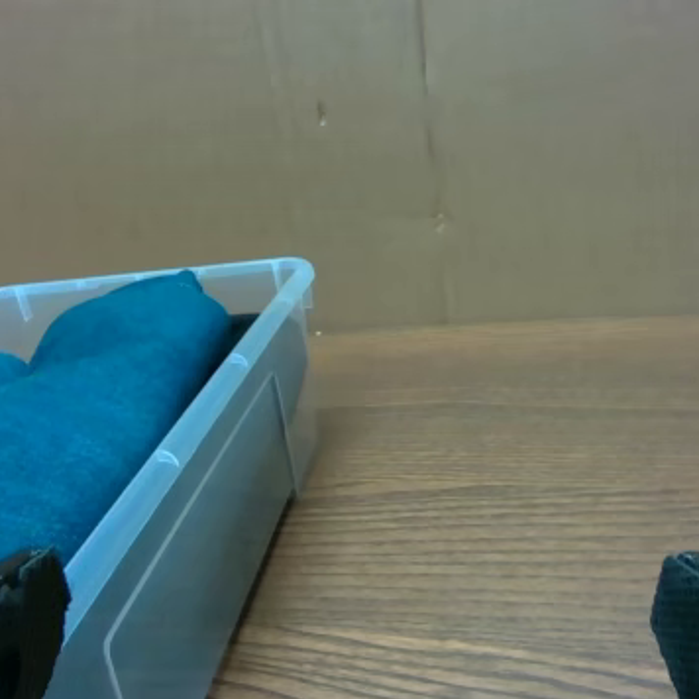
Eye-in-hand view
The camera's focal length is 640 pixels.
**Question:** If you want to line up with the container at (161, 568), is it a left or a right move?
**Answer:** Left, that's it.

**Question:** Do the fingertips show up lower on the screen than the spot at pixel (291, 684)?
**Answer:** No.

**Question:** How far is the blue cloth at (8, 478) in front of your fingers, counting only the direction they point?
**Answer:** About 5.4 inches along the axis.

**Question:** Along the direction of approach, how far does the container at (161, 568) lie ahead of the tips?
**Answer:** 4.6 inches from the fingertips.

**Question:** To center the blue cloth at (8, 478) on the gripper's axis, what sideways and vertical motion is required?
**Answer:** The gripper should go 5.6 inches to the left and 3.2 inches down.

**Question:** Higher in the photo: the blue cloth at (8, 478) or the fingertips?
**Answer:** The blue cloth at (8, 478) is higher in the photo.

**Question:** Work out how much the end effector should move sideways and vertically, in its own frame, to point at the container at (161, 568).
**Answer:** In the end effector's frame, pointing the fingers straight at the container at (161, 568) calls for a shift of 3.0 inches to the left and 4.2 inches down.

